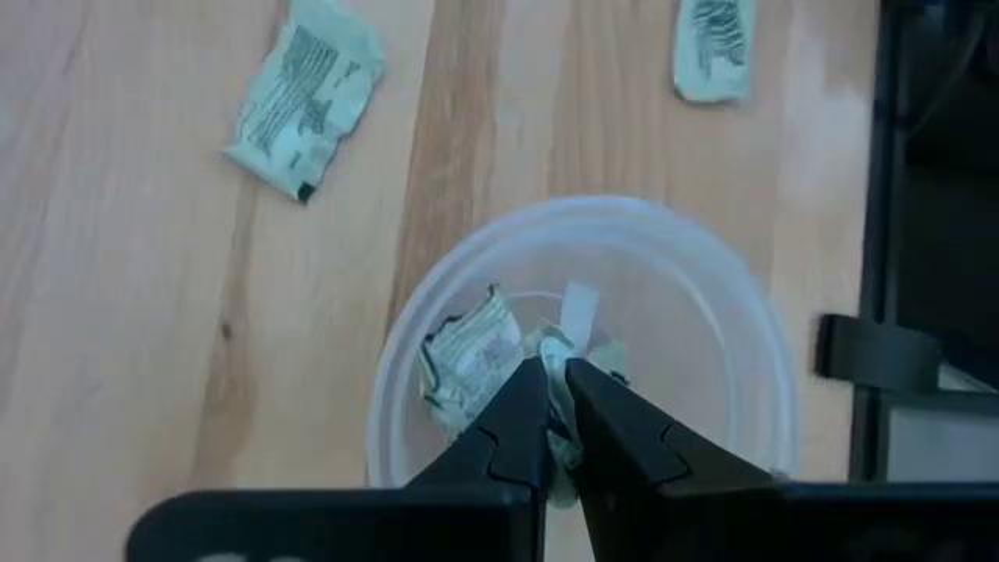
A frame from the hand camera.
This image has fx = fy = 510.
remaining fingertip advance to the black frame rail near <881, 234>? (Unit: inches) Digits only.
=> 4.1
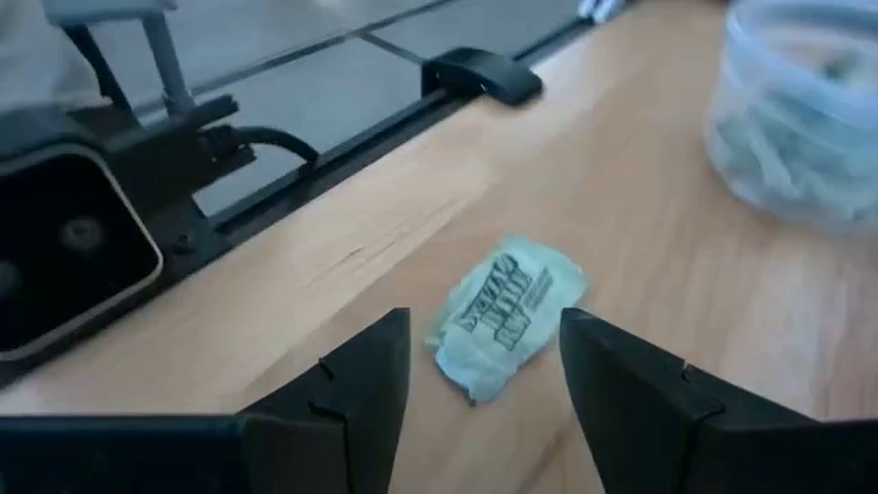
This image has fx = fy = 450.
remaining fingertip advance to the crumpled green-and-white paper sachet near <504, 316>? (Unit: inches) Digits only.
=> 0.7
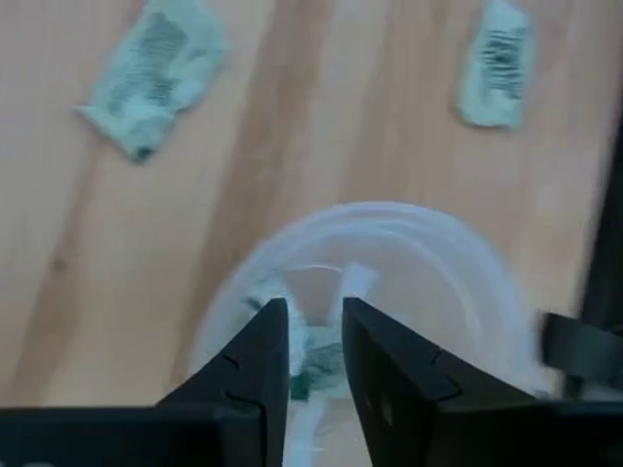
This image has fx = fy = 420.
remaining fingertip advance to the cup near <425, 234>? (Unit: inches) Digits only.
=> 2.5
